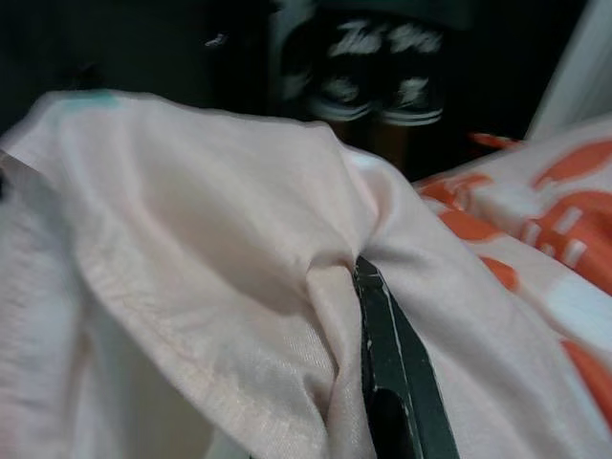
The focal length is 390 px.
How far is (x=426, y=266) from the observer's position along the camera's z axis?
108 millimetres

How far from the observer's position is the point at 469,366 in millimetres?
95

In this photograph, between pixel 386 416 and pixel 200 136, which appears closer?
pixel 386 416

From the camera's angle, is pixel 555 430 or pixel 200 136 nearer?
pixel 555 430

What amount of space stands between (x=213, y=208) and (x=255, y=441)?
58 mm

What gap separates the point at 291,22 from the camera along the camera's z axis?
848 millimetres

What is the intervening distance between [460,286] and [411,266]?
0.045 feet

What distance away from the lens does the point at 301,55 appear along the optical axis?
2.854 ft

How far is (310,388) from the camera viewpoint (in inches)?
3.01

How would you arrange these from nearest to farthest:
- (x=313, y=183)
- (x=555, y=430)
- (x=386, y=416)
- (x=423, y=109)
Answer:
(x=386, y=416) → (x=555, y=430) → (x=313, y=183) → (x=423, y=109)

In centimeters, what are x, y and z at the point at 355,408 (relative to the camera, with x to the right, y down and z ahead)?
(0.8, 3.3, 7.1)

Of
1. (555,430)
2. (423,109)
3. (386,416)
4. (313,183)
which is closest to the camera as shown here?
(386,416)

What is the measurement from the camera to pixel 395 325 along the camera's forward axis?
0.079 m

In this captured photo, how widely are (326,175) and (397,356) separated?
0.068m

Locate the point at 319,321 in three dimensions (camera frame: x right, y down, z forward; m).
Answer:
(0.002, 0.020, 0.083)

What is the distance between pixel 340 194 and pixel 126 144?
0.072 metres

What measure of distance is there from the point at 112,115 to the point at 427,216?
0.113 metres

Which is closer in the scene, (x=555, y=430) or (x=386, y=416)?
(x=386, y=416)

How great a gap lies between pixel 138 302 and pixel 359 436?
0.061 meters

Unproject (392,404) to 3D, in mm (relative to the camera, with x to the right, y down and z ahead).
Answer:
(15, 31, 68)

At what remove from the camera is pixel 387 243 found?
0.112 m

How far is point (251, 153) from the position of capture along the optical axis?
0.126m

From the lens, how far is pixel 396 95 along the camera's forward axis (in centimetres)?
81.5
